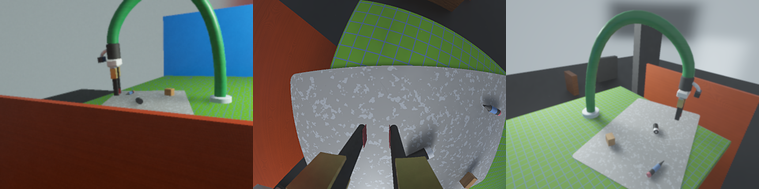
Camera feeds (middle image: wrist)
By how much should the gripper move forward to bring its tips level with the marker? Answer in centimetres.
about 5.1 cm

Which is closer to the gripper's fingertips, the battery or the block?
the battery

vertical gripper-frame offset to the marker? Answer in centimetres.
up by 0.9 cm

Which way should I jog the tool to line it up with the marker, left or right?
right

